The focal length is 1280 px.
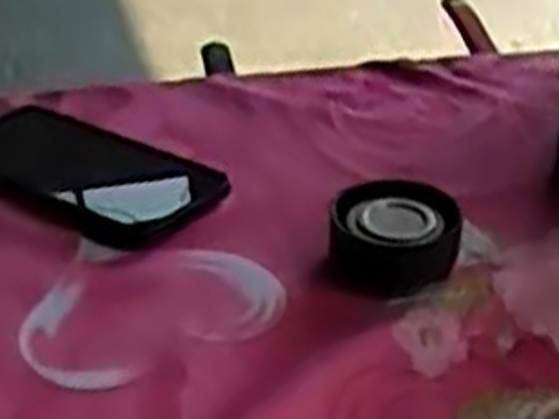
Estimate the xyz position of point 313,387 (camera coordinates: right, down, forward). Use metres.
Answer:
(0.015, 0.077, 0.555)

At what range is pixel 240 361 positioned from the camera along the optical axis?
0.574 metres

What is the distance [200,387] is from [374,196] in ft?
0.482

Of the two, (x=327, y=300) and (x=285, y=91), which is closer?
(x=327, y=300)

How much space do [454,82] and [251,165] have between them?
0.605ft

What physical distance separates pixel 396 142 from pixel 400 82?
0.053 meters

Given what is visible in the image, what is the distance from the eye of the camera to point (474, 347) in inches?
23.63

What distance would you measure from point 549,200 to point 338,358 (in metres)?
0.197

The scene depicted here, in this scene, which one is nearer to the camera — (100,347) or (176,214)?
(100,347)

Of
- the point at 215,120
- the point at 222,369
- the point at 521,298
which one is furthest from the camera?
the point at 215,120

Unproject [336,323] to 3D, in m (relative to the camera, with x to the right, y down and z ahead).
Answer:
(0.027, 0.053, 0.598)

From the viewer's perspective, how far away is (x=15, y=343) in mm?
588

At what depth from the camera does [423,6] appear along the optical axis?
2.117m

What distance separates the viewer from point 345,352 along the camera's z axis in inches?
22.86

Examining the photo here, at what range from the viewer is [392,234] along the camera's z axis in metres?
0.635

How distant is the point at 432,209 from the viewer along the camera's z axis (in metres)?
0.640

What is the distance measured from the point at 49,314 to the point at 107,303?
2.9cm

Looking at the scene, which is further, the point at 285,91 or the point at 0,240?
the point at 285,91

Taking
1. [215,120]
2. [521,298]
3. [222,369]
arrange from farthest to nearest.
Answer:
[215,120] > [521,298] > [222,369]

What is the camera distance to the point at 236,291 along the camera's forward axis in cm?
62.5

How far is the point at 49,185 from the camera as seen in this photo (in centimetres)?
66.3

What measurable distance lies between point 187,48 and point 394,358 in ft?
4.311

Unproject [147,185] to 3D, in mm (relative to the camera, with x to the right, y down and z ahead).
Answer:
(-66, -12, 655)
